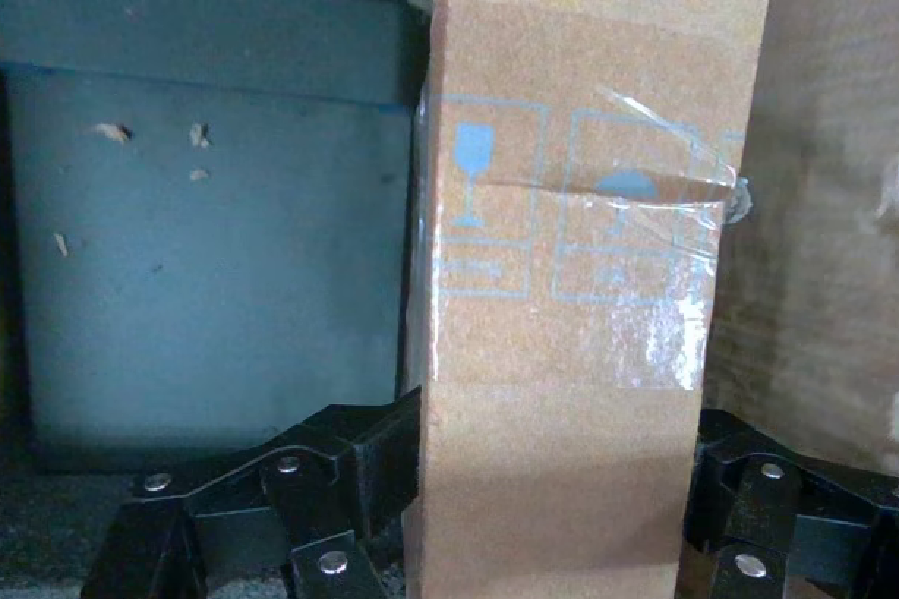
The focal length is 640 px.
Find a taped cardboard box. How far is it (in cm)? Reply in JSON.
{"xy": [590, 91], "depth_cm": 11.0}
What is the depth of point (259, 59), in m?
0.28
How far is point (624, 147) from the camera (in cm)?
11.2
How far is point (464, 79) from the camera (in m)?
0.11
